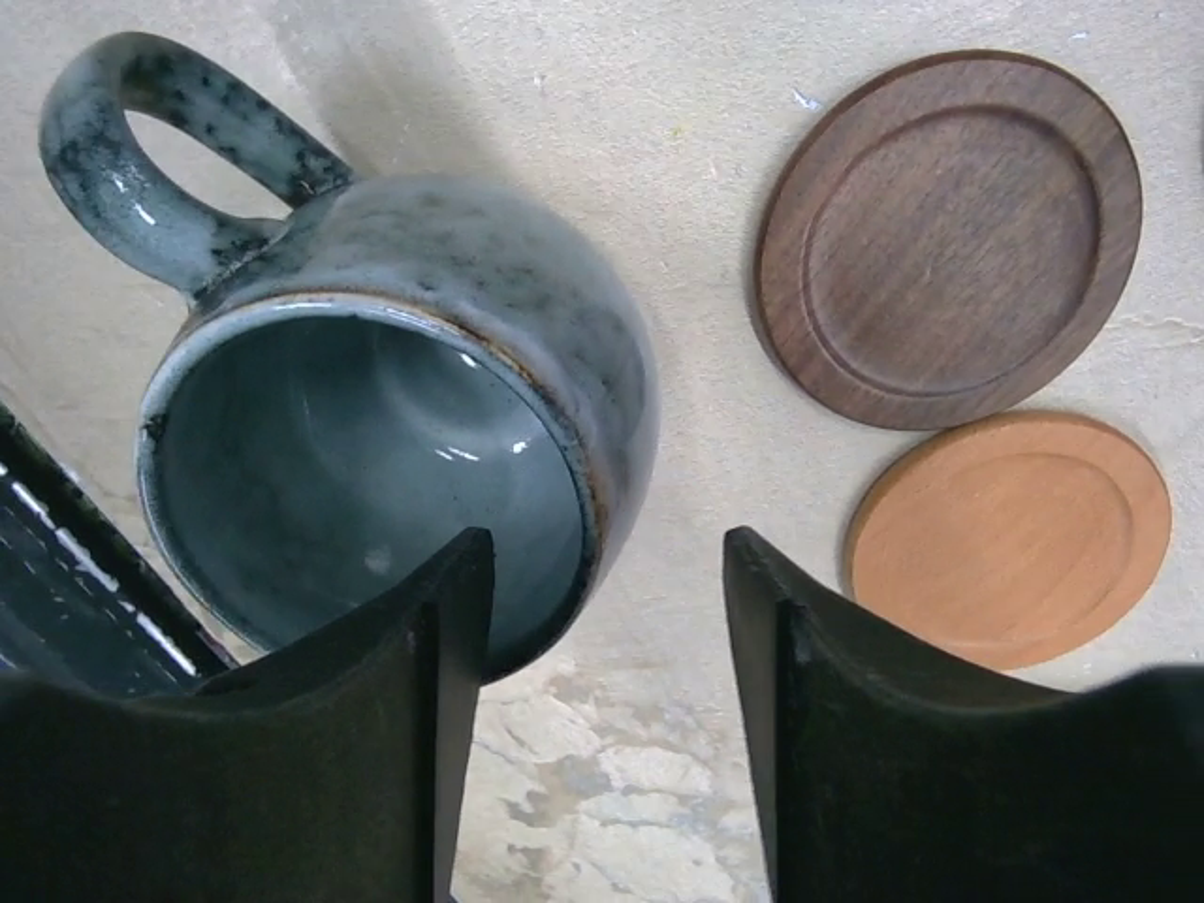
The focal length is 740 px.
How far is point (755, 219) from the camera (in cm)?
18.0
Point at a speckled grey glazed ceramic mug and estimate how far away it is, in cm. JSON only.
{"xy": [407, 362], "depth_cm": 19.0}
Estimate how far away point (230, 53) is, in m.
0.169
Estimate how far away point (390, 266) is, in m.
0.112
